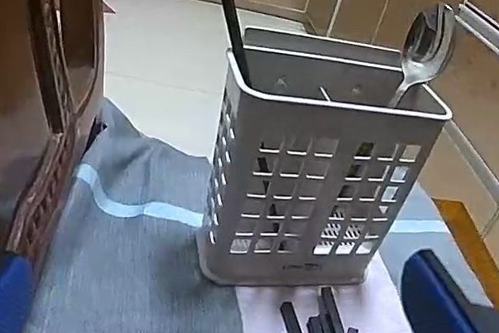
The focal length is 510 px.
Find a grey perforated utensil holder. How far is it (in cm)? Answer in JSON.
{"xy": [312, 173], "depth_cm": 31.4}
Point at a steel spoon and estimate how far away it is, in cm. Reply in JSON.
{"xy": [432, 39], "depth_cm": 33.9}
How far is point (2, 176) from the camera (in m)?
0.213
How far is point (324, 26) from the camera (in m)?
2.013
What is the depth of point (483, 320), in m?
0.082
